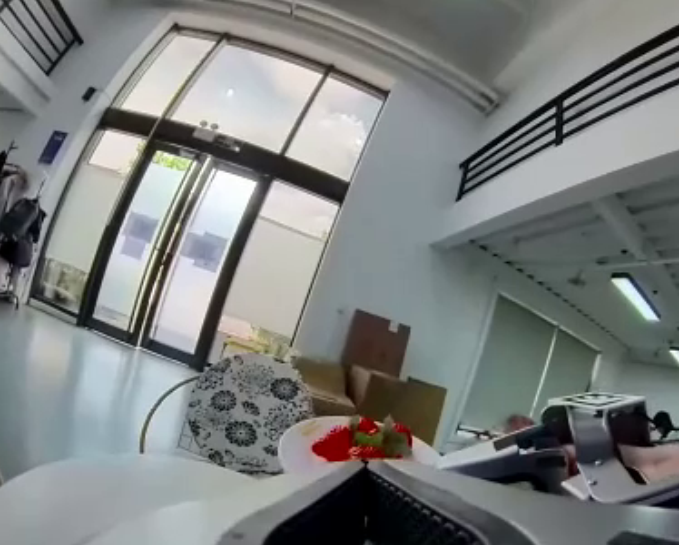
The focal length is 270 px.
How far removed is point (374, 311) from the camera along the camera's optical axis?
2.996 metres

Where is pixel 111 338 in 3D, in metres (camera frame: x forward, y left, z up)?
(2.576, 2.578, -0.625)

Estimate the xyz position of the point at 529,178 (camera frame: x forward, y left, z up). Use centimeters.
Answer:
(197.5, -152.5, 83.4)

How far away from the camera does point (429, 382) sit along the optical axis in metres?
2.992

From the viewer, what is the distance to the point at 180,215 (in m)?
3.009

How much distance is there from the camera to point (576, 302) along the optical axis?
348.7 cm

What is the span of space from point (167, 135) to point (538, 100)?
4.229m

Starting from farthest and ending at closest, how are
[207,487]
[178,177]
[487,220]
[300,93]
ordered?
[300,93] > [178,177] > [487,220] > [207,487]

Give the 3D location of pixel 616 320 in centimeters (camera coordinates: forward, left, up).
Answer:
(326.7, -460.0, -57.4)

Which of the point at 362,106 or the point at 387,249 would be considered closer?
the point at 387,249

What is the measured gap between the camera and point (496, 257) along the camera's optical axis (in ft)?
11.196

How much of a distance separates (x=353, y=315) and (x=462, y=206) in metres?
1.725

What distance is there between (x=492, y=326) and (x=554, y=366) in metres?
1.710

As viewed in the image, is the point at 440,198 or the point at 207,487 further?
the point at 440,198

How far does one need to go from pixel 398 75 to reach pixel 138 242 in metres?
3.891

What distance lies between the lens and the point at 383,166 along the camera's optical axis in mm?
3297

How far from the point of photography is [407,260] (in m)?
3.155

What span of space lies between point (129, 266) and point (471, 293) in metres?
4.091

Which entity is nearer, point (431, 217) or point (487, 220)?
point (487, 220)

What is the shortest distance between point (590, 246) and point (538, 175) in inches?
41.76

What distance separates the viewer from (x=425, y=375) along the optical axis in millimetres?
2996

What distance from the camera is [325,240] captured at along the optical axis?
3.322m

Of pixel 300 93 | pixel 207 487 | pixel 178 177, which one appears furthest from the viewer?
pixel 300 93
